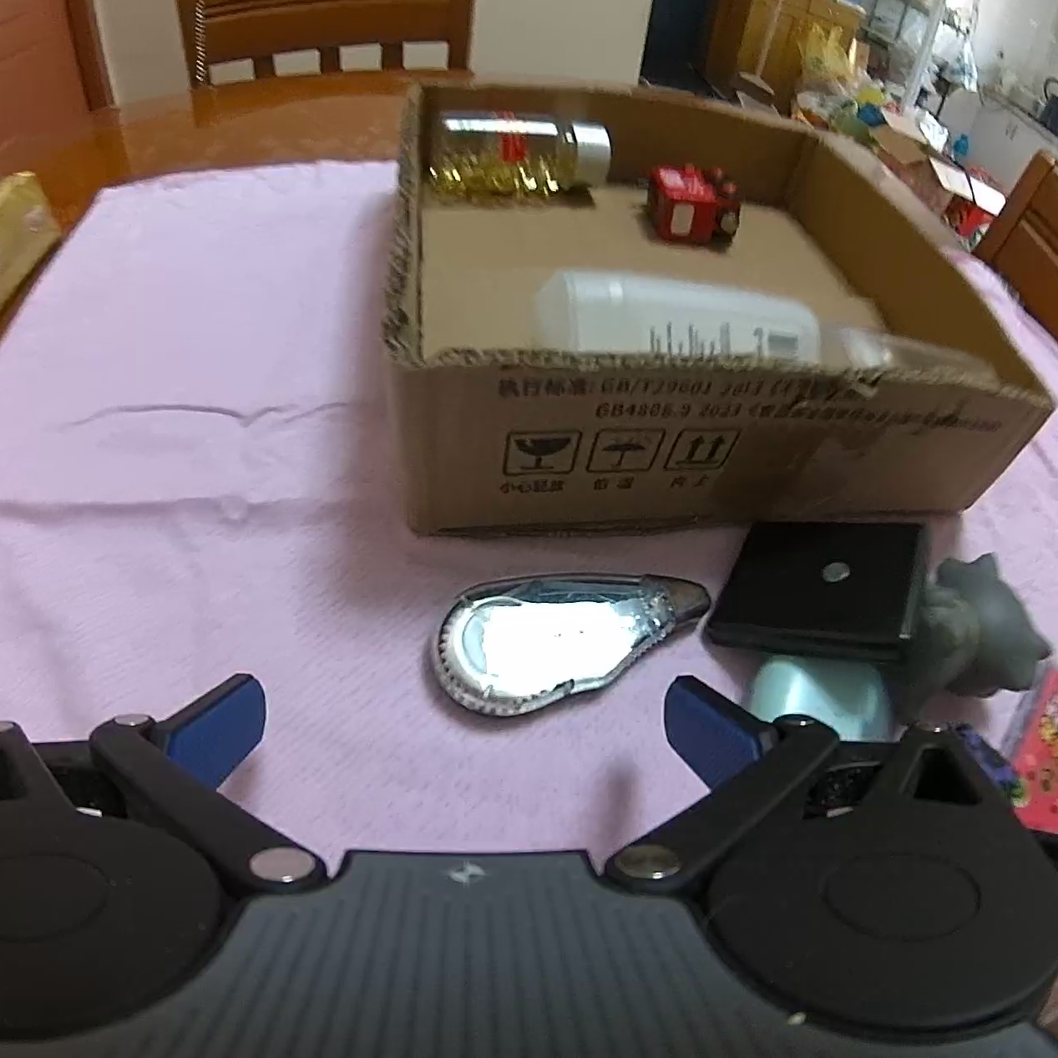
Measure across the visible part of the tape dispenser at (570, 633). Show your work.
True size ≈ 3.6 cm
Edge pixels: (562, 575), (579, 694)
Size in the image = √((579 - 562)² + (694 - 575)²) = 120 px
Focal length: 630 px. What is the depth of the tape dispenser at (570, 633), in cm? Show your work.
Distance = focal length × true size / size in the image = 630 × 3.6 / 120 = 18.9 cm
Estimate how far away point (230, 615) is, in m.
0.18
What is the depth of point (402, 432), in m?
0.16
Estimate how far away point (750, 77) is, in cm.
253.5
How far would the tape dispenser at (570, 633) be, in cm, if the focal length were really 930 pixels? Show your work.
Distance = focal length × true size / size in the image = 930 × 3.6 / 120 = 27.9 cm
